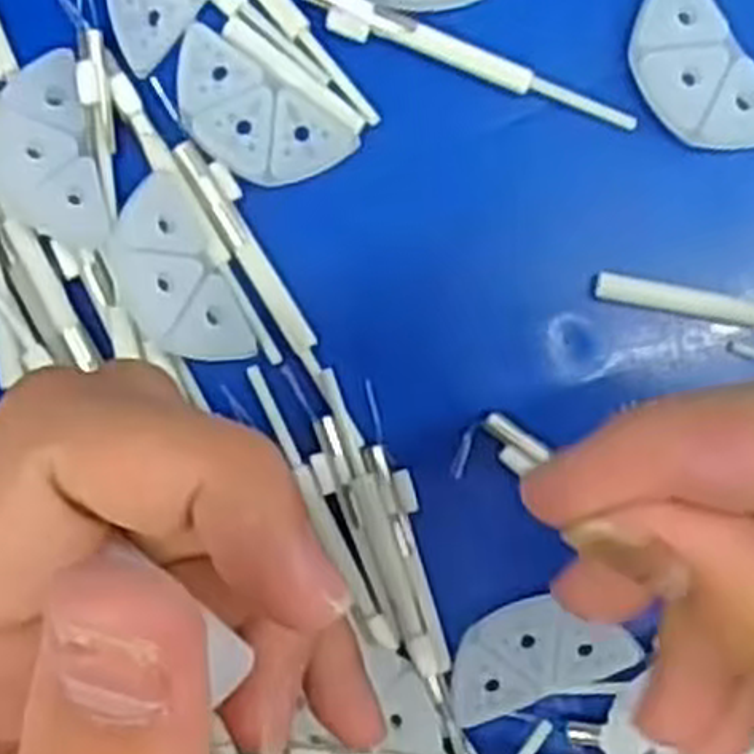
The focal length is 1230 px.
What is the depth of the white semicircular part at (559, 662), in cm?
24.8
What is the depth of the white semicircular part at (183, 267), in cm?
24.3
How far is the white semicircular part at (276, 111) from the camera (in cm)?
24.2
